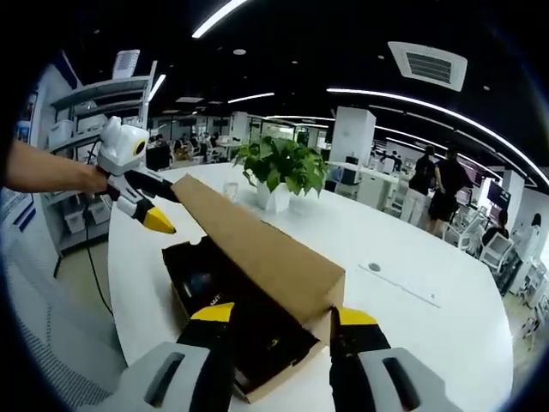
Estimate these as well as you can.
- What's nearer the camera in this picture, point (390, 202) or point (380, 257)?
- point (380, 257)
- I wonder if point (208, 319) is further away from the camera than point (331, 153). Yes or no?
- no
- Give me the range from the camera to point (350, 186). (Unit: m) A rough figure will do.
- 4.0 meters
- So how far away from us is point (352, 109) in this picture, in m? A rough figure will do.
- 4.3 meters
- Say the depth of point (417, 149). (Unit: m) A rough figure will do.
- 4.6 meters
